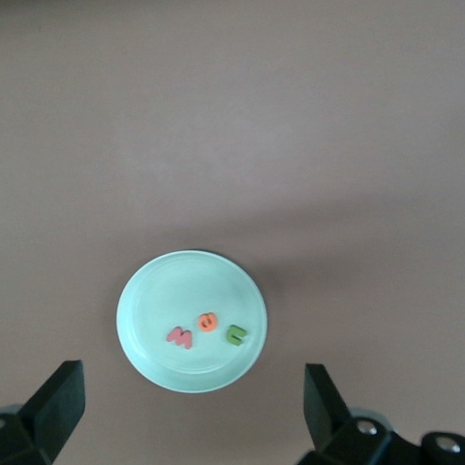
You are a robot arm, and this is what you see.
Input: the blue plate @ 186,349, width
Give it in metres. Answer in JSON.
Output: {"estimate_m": 0.199}
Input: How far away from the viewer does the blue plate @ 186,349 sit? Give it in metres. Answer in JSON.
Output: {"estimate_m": 0.518}
